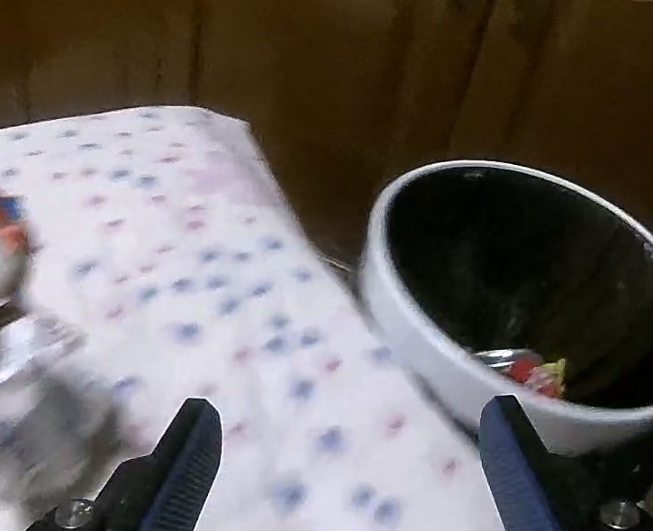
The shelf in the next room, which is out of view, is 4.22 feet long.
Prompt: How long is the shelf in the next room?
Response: 4.22 feet

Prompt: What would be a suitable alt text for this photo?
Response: A robot gripper's view of a patterned white cloth beside a round white container with a dark interior.

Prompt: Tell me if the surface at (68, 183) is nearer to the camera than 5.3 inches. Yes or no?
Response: no

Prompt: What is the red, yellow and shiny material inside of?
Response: The round white-rimmed container

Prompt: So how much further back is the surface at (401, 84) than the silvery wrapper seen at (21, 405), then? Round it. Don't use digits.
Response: twenty inches

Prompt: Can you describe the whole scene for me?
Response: Two dark gripper fingers reach in over a white cloth with small blue and pink marks. To the right is a round white-rimmed container with a dark inside and some colorful, shiny items in it. Blurry silvery items sit at the left, and a brown surface fills the background.

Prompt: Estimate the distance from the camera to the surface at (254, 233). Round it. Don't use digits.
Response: twelve inches

